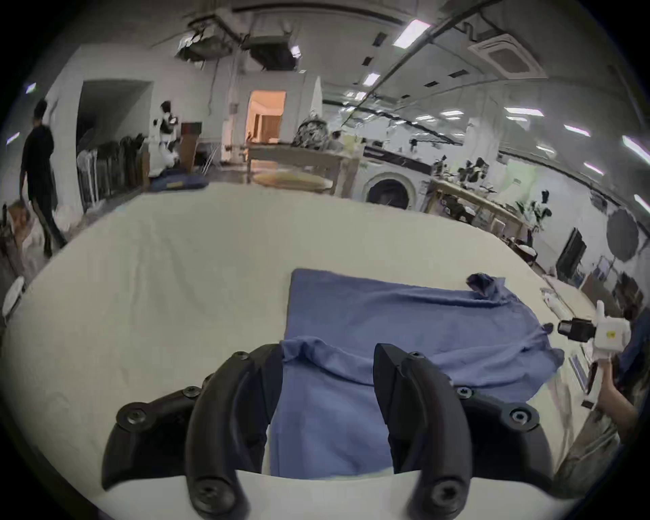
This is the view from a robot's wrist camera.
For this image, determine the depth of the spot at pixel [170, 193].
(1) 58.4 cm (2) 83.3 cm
(1)

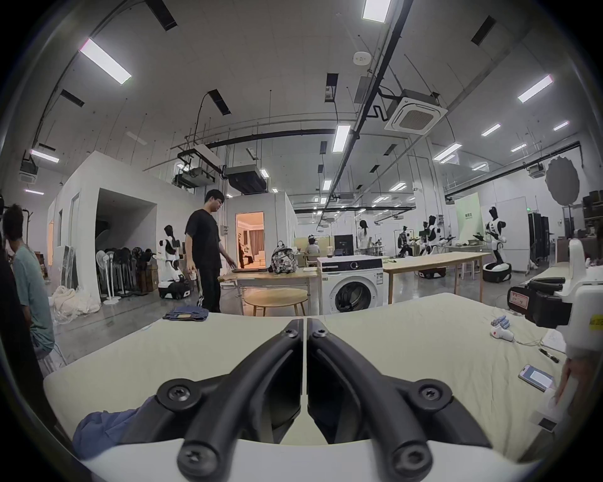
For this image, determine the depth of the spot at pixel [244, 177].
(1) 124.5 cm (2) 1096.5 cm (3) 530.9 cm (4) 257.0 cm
(3)

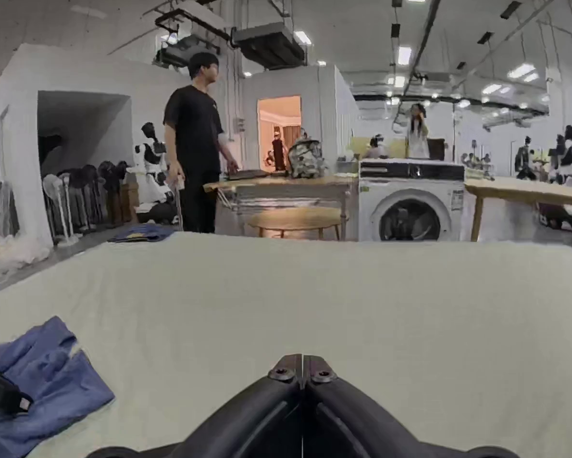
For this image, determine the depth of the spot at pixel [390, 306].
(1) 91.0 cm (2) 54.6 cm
(2)

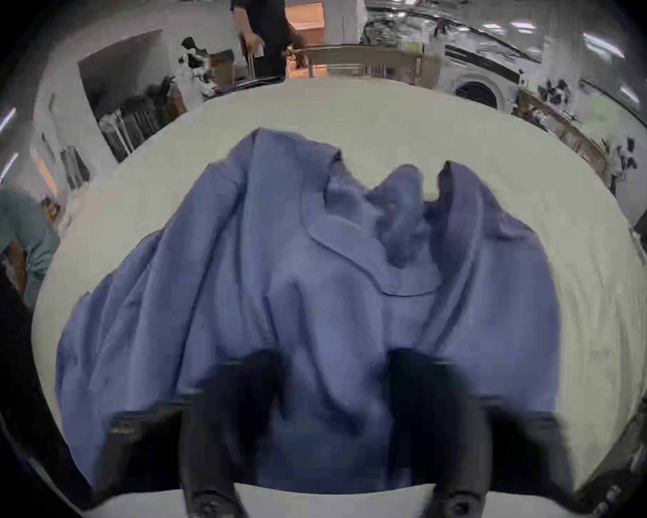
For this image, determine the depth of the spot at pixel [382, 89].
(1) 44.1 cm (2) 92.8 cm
(1)

